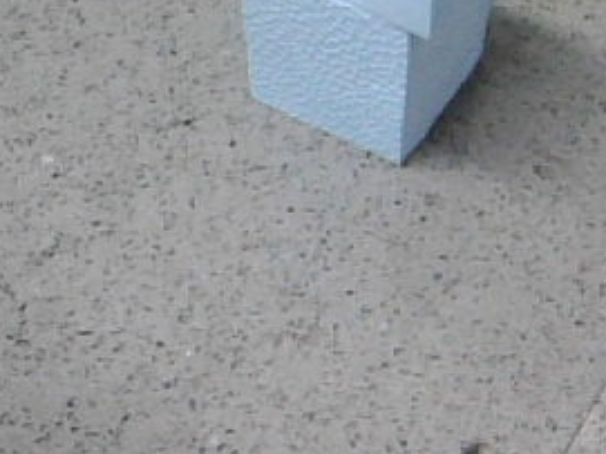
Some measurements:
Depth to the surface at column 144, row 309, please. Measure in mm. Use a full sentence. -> The camera sees the surface at column 144, row 309 at a depth of 335 mm.
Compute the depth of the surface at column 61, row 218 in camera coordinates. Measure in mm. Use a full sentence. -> From the viewpoint of this photo, the surface at column 61, row 218 is 357 mm away.
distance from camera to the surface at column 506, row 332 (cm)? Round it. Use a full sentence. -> The surface at column 506, row 332 sits 33 cm from the camera.
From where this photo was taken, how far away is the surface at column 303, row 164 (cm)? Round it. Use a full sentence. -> Relative to the camera, the surface at column 303, row 164 sits at a depth of 37 cm.
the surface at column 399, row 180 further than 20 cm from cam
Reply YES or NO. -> YES
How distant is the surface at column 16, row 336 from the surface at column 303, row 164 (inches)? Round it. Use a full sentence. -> distance from the surface at column 303, row 164 to the surface at column 16, row 336 is roughly 4 in
